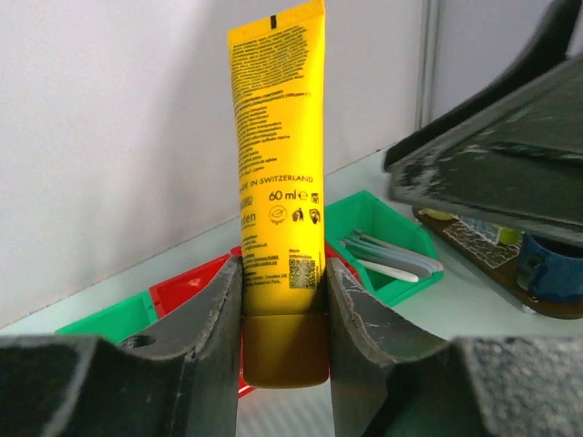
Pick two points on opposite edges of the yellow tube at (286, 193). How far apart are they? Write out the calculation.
Real size ≈ 3.0 cm
Edge pixels: (240, 194), (322, 193)
Apparent size = sqrt((322 - 240)^2 + (194 - 193)^2) = 82 px
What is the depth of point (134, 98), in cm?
57.8
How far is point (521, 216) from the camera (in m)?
0.124
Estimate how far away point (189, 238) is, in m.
0.741
